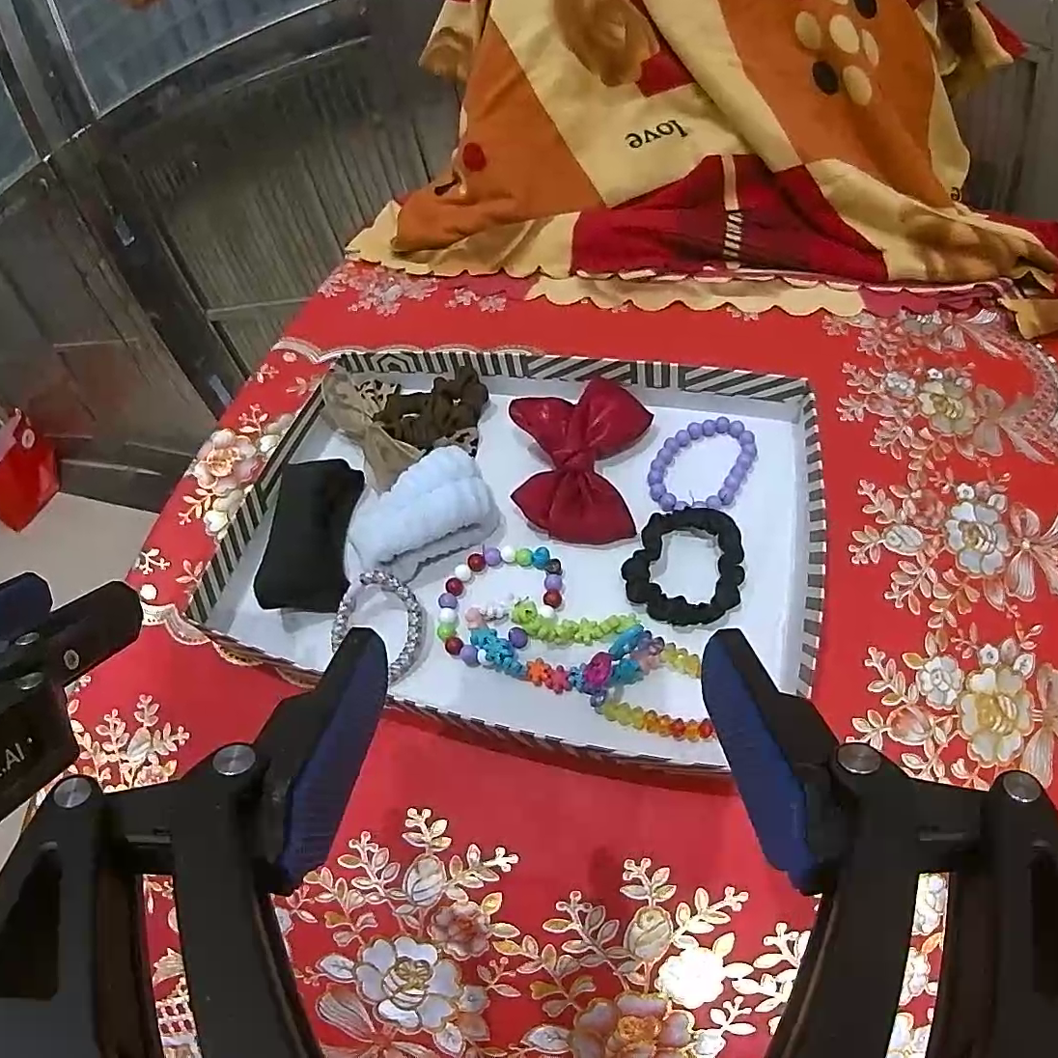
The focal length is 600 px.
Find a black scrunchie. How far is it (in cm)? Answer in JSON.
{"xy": [714, 524], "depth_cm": 29.9}
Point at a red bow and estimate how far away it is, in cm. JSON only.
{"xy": [565, 502], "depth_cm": 32.6}
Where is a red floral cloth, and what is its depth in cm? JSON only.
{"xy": [494, 903], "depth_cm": 21.9}
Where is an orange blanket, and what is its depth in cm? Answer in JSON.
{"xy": [709, 75], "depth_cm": 43.0}
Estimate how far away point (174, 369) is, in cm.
116.7
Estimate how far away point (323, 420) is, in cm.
40.9
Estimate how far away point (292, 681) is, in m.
0.30
